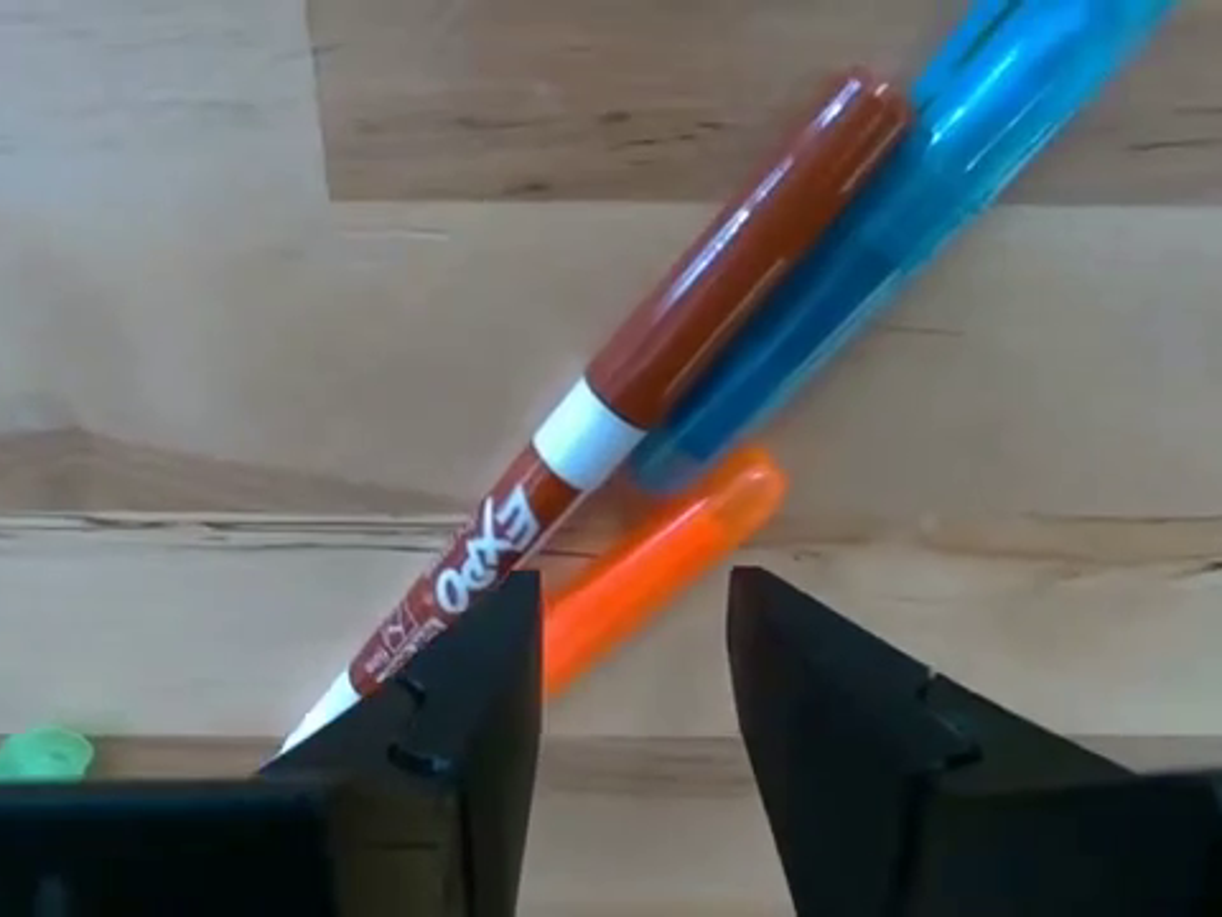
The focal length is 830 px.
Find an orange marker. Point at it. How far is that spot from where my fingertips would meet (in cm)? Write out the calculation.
Where the fingertips would meet: at (644, 599), depth: about 10.9 cm
Orange marker: at (619, 589), depth: about 12.5 cm
Ahead = object depth - fingertip depth = 12.5 - 10.9 = 1.6 cm
Right of the fingertips: about -0.2 cm
Down from the fingertips: about 0.1 cm
Distance = sqrt(ahead^2 + right^2 + down^2) = sqrt(1.6^2 + (-0.2)^2 + 0.1^2) = 1.6 cm
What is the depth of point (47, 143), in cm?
10.1
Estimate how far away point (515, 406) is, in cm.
11.7
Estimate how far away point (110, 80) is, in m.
0.10
